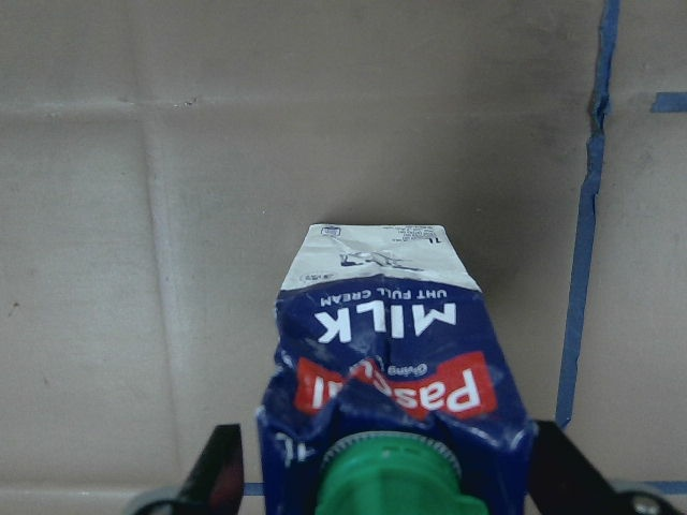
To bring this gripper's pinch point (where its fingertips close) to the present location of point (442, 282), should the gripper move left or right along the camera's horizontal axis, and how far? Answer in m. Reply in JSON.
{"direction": "right", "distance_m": 0.020}

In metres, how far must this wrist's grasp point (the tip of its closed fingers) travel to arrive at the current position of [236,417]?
0.173

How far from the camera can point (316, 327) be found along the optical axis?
151 mm

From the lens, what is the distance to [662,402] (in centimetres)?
29.8

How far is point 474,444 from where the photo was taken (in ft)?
0.341

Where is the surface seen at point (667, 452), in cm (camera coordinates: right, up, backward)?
(20.0, -12.0, -30.7)

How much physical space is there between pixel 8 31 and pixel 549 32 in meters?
0.272

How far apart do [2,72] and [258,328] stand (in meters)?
0.191

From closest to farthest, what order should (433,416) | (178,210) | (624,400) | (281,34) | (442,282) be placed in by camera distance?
1. (433,416)
2. (442,282)
3. (281,34)
4. (178,210)
5. (624,400)

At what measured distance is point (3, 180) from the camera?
0.893 feet

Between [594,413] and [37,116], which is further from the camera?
[594,413]

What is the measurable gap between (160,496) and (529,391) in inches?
9.57

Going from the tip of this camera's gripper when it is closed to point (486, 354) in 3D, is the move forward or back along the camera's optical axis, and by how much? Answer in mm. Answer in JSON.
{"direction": "back", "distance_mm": 32}

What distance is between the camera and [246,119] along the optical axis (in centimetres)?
26.1

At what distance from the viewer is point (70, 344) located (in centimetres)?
29.8

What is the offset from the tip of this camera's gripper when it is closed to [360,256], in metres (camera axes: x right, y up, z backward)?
(-0.006, 0.059, -0.047)

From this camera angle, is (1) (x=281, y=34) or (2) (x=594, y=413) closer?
(1) (x=281, y=34)

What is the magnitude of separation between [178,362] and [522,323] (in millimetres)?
204

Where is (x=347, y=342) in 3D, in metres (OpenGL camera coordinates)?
(0.001, -0.024, -0.146)

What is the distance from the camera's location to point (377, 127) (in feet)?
0.853

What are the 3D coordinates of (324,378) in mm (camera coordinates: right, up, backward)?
(-5, -30, -124)

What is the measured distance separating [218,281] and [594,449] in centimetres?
25.1

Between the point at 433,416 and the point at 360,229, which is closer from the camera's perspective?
the point at 433,416

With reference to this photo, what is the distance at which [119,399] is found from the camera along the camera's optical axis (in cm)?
30.7

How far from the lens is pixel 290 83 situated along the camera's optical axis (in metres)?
0.255

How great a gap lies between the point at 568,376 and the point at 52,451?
32.7 cm

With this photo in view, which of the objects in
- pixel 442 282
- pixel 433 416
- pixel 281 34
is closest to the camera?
pixel 433 416
